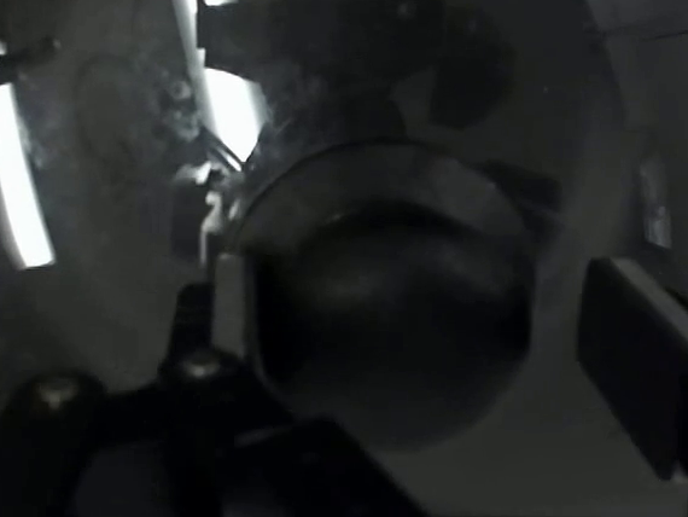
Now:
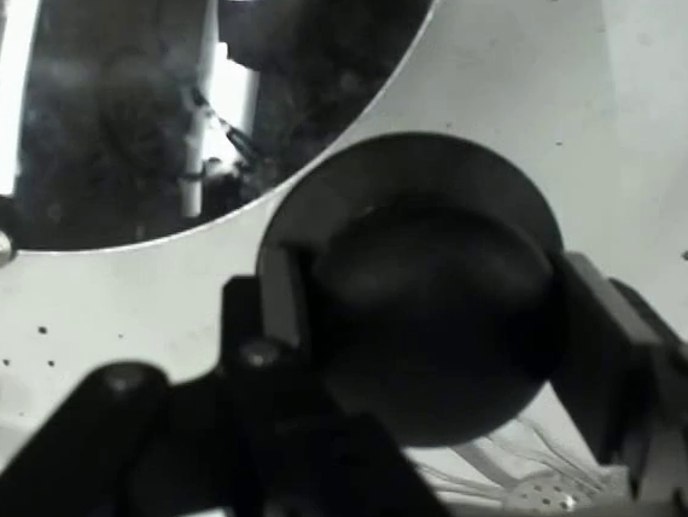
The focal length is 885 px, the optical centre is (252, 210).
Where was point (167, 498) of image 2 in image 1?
on the gripper
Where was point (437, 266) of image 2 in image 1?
moved
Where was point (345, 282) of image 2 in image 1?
moved
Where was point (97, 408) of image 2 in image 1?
on the gripper
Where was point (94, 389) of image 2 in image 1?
on the gripper
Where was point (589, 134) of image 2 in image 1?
out of view
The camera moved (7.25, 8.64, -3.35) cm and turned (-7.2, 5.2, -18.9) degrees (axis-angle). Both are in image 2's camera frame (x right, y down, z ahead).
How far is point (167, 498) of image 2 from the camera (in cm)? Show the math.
Same point in image 1: it moves with the camera, so can't triangulate
Depth ≈ 11.8 cm
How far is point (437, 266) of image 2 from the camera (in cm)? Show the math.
Same point in image 1: it moved, so can't triangulate
Depth ≈ 15.1 cm
